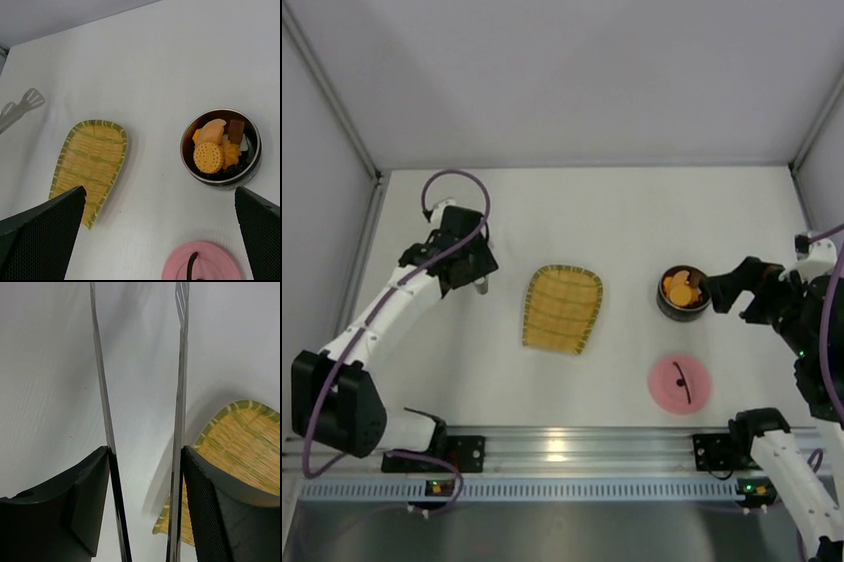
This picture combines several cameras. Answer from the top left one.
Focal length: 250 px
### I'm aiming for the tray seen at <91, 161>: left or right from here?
left

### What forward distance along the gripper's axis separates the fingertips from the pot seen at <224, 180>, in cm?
11.3

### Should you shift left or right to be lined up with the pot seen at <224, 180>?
right

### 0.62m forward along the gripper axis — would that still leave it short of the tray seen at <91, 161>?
Nope.

